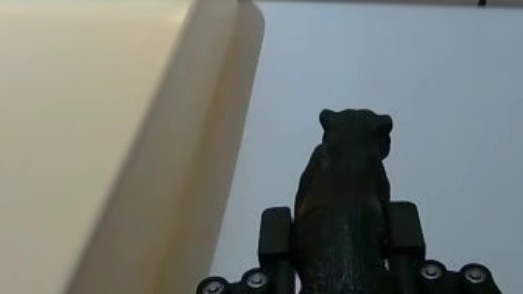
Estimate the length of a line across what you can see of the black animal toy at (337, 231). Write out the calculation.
Physical size ≈ 2.5 cm
Edges: (291, 232), (387, 230)
Size in pixels = √((387 - 291)² + (232 - 230)²) = 96 px
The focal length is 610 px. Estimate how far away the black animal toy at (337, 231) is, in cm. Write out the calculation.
Distance from the camera = focal length × physical size / size in pixels = 610 × 2.5 / 96 = 15.9 cm
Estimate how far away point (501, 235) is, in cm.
25.7
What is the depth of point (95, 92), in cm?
31.7
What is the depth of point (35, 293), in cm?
22.9
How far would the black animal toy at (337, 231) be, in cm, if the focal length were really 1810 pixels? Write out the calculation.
Distance from the camera = focal length × physical size / size in pixels = 1810 × 2.5 / 96 = 47.1 cm
